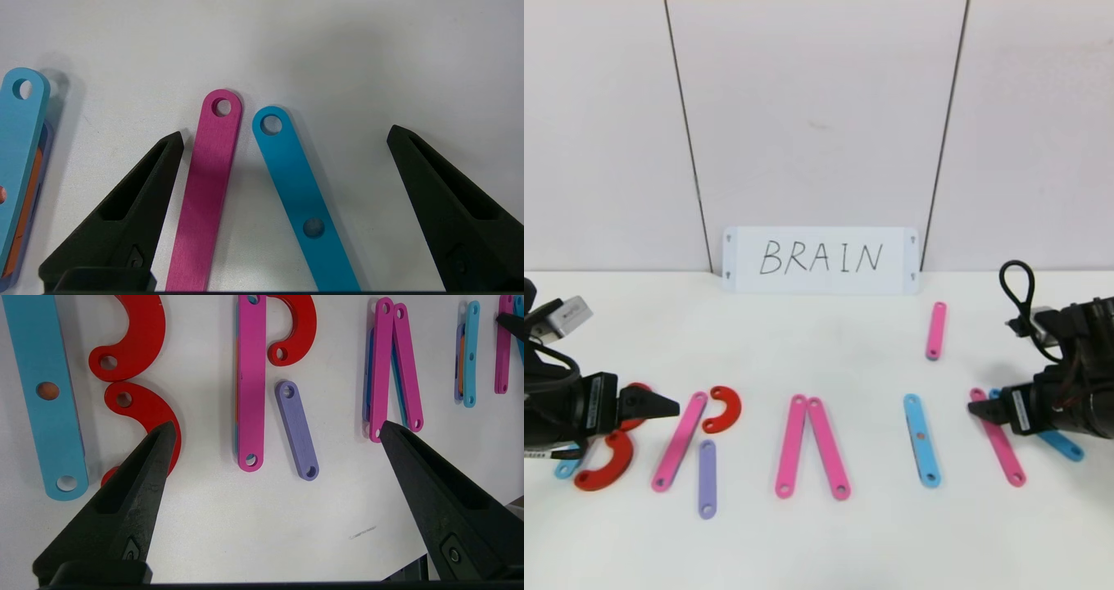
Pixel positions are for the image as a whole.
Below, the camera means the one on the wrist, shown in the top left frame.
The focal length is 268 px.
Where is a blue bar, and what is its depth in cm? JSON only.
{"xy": [301, 196], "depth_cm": 12.1}
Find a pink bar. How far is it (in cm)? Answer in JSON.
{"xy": [207, 192], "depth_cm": 12.3}
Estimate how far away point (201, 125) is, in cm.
12.3
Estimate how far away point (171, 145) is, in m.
0.111
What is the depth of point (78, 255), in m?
0.067
